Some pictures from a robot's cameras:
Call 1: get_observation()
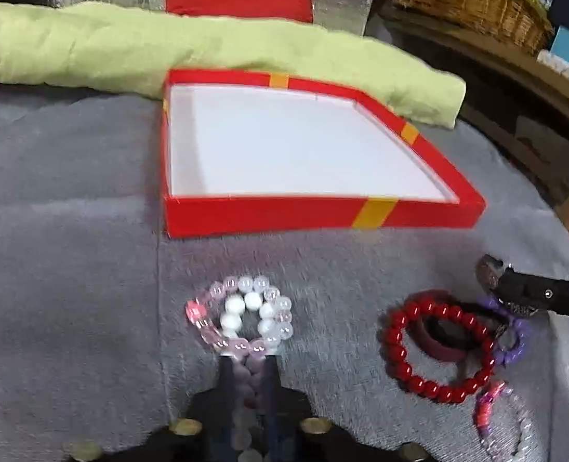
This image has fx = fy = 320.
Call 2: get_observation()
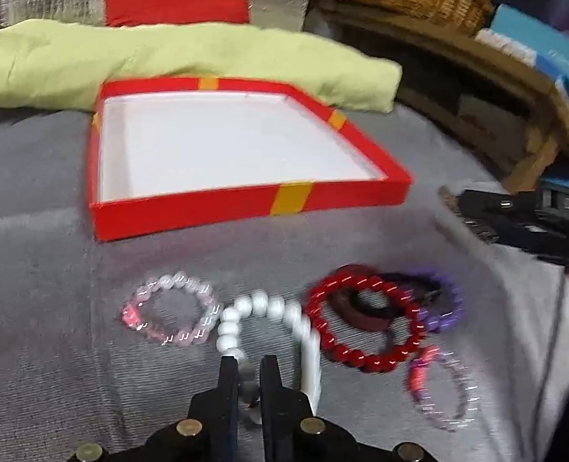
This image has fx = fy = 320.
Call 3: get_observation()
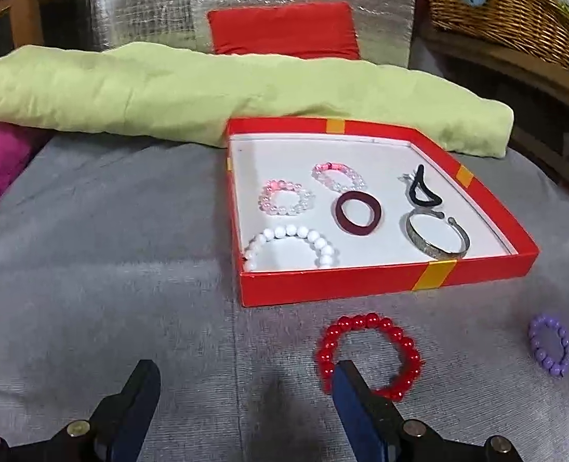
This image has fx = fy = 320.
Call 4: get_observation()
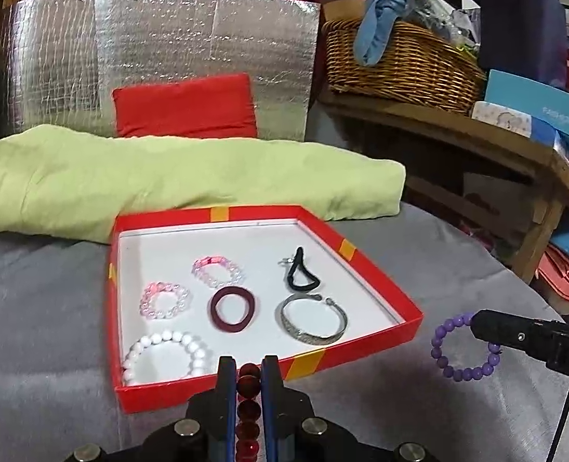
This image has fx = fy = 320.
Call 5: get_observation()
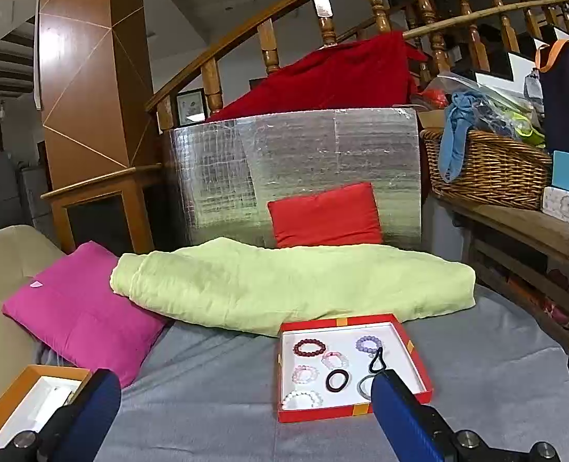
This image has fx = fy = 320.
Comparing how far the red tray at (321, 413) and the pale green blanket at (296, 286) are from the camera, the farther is the pale green blanket.
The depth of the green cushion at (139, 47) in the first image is 30 cm.
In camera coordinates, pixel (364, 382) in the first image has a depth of 14 cm.
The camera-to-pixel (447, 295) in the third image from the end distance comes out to 21 cm.
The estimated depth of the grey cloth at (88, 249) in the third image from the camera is 23 cm.
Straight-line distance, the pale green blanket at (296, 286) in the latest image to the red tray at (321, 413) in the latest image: 34 cm.
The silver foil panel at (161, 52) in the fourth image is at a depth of 80 cm.
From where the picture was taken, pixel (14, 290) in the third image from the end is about 18 cm away.
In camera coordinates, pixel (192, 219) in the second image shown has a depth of 21 cm.
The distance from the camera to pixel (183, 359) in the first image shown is 13 cm.
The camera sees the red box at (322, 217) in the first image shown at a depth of 21 cm.
